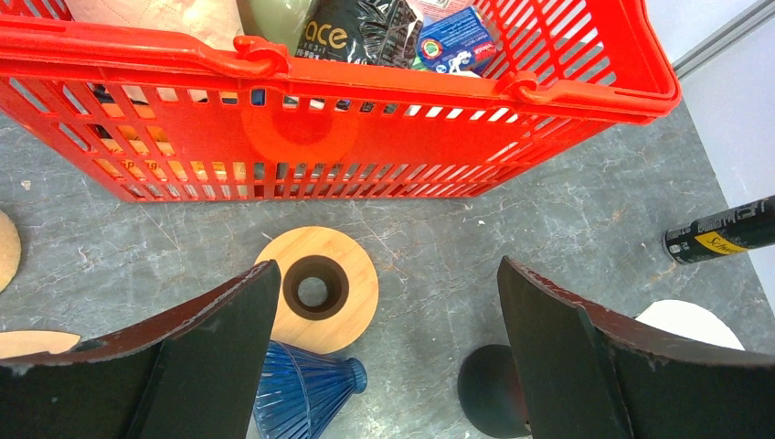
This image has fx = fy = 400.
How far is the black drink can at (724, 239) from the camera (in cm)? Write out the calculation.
Actual span ≈ 5.4 cm
Opposite edges: (716, 214), (729, 254)
Apparent span = √((729 − 716)² + (254 − 214)²) = 42 px
Depth = focal length × actual span ÷ apparent span = 400 × 5.4 ÷ 42 = 51.4 cm
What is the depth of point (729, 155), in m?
0.717
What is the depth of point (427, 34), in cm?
41.4
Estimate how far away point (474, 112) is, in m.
0.276
